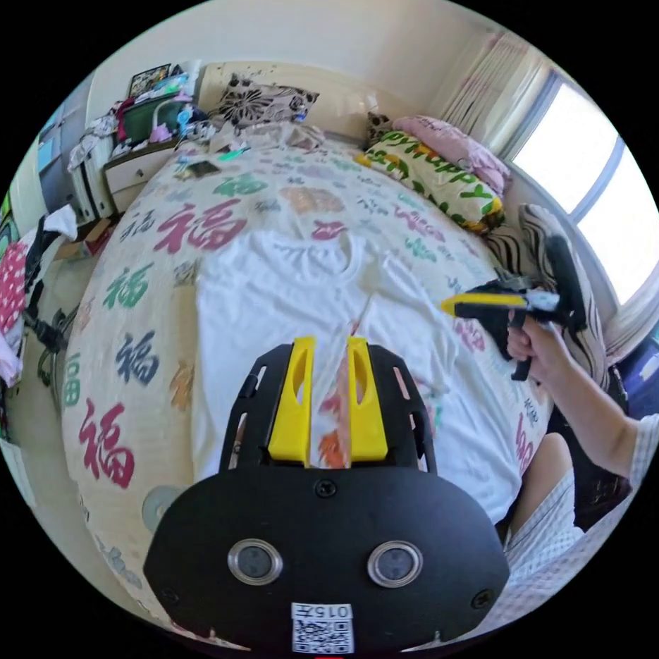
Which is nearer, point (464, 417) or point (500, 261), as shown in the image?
point (464, 417)

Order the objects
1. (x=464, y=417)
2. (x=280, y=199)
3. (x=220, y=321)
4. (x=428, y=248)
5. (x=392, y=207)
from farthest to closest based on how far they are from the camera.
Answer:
(x=392, y=207)
(x=428, y=248)
(x=280, y=199)
(x=464, y=417)
(x=220, y=321)

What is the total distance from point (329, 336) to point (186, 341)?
213 mm

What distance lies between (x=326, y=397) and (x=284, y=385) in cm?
18.5

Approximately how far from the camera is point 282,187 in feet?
1.720

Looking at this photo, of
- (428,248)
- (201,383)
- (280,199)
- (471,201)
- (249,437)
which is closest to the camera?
(249,437)

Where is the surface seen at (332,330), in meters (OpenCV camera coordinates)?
(0.004, 0.001, 0.311)

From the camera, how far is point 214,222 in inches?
15.05

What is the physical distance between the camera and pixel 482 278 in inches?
24.10

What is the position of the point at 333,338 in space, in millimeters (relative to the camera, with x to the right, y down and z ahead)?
(5, 14, 304)

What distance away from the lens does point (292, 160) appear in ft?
2.299

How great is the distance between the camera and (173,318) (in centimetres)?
24.7

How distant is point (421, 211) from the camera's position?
744mm

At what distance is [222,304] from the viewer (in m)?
0.271

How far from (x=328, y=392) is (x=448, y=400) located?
0.232 metres

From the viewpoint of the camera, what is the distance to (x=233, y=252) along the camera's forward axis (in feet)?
1.028

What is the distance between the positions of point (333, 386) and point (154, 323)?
28.9 cm

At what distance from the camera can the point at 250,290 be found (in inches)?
11.73

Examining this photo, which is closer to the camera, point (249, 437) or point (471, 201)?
point (249, 437)

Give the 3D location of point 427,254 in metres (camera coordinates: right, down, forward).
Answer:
(0.293, -0.228, 0.528)

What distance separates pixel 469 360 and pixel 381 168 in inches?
44.53

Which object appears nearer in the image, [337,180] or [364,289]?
[364,289]
